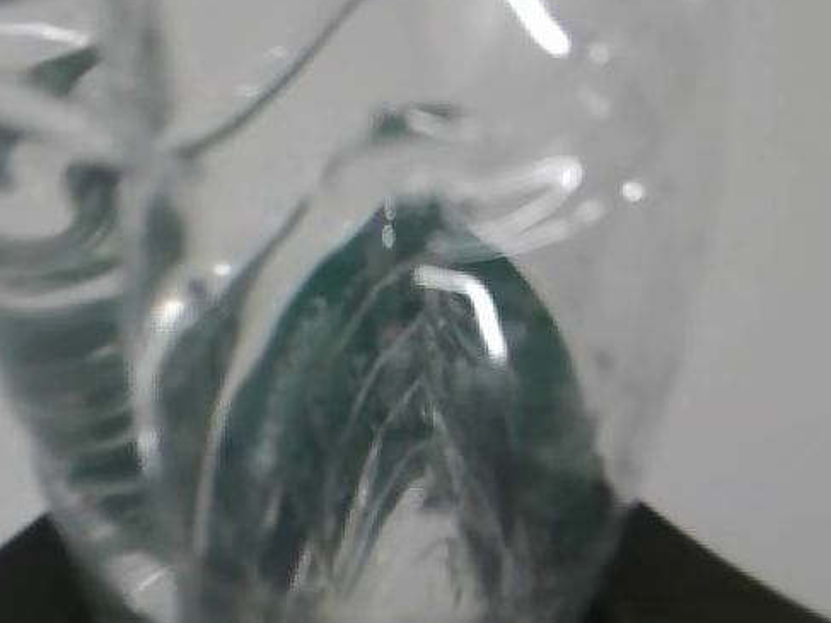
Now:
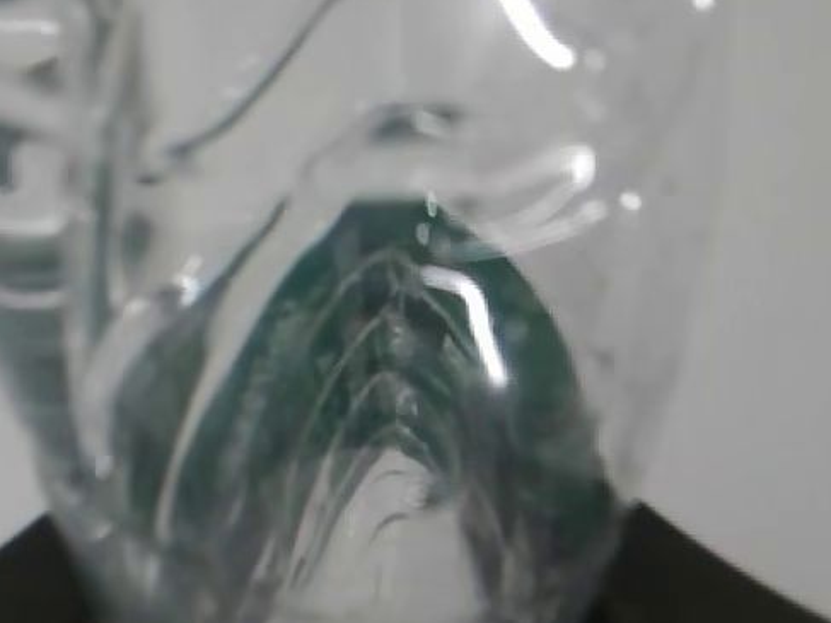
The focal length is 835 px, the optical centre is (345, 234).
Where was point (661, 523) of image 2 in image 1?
on the gripper
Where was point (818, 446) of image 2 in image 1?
out of view
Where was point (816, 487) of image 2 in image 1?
out of view
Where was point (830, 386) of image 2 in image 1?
out of view
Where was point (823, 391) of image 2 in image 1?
out of view
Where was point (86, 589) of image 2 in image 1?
on the gripper
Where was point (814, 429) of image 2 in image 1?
out of view
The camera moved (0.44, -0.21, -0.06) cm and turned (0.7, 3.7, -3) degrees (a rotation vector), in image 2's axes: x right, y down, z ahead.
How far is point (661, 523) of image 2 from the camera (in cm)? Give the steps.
Same point in image 1: it moves with the camera, so can't triangulate
Estimated depth: about 8.0 cm
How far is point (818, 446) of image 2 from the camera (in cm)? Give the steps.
Same point in image 1: out of view, so can't triangulate
Estimated depth: about 33.4 cm
